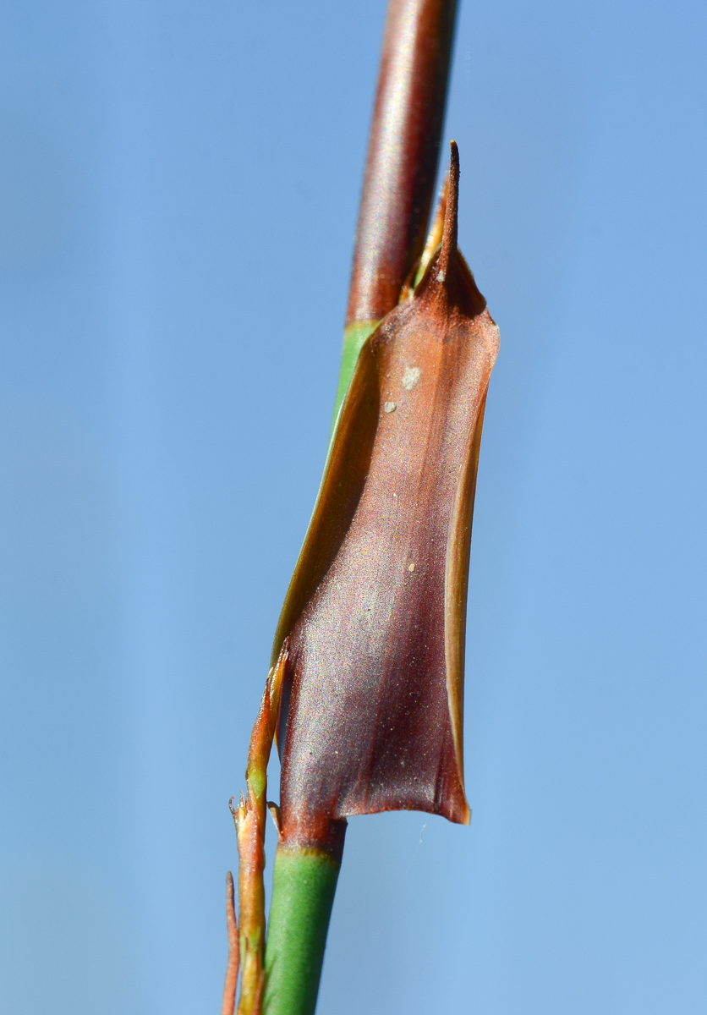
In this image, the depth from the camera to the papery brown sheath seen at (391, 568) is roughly 6.0 cm.
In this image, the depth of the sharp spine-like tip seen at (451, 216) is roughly 5.9 cm.
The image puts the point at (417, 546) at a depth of 6.0 cm.
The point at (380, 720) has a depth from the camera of 5.8 cm.
